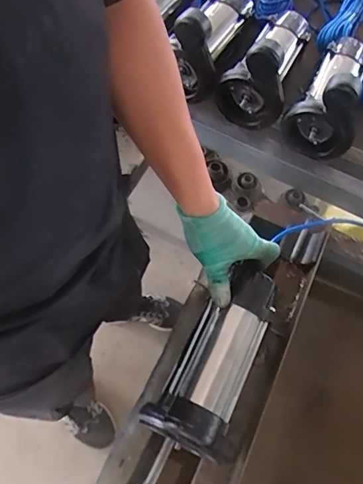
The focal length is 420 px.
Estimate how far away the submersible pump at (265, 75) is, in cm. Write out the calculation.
Edges: (291, 9), (245, 128)
True size ≈ 22.9 cm
Size in the image = √((291 − 245)² + (128 − 9)²) = 128 px
Depth = focal length × true size ÷ size in the image = 420 × 22.9 ÷ 128 = 75.1 cm
